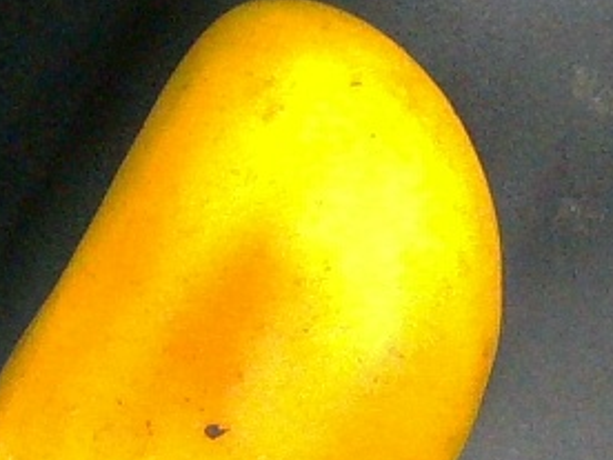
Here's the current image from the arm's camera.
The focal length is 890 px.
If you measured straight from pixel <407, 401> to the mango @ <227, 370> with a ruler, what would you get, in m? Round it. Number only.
0.02
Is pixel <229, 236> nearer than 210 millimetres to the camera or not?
Yes.
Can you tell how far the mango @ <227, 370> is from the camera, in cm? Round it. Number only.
10
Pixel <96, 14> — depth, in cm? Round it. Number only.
15
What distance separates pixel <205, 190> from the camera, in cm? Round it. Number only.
11
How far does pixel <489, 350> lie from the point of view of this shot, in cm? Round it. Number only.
12
